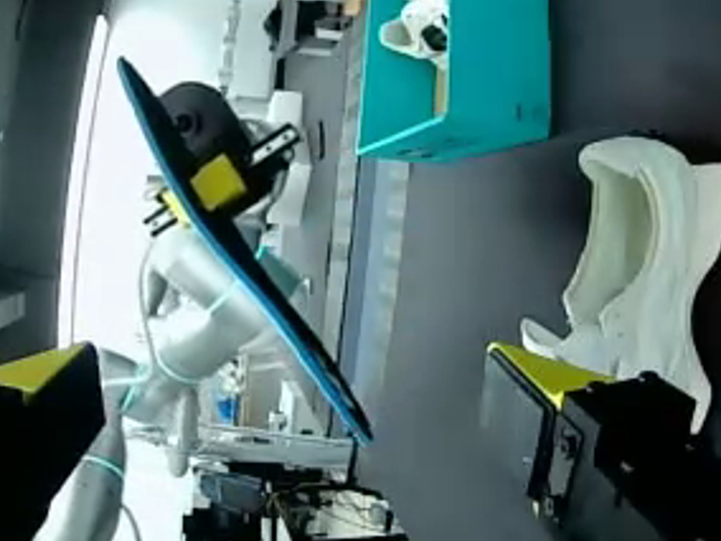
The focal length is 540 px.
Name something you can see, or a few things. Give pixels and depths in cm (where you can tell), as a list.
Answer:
- shoe (653, 245): 32.7 cm
- insole (237, 255)

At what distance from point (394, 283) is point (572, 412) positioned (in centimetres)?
100.6

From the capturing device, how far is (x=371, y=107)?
0.884m

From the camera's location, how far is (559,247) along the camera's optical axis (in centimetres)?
56.3

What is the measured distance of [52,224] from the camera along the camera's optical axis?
4396mm

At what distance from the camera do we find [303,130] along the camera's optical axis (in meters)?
2.372

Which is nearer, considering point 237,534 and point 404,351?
point 404,351

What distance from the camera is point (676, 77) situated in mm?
385

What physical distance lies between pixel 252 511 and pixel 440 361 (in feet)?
6.482

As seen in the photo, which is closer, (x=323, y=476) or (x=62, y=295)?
(x=323, y=476)

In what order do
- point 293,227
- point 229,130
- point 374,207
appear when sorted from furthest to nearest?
point 293,227 > point 374,207 > point 229,130

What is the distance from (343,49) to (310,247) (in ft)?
2.432

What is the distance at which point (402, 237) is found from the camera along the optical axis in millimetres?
1060

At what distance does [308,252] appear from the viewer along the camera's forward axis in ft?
6.722

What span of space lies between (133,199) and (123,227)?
0.281 metres

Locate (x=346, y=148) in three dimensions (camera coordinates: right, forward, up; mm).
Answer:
(-40, 1583, 367)

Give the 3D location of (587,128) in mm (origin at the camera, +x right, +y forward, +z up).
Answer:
(243, 515, 138)

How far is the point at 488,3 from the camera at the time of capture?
54.1 cm
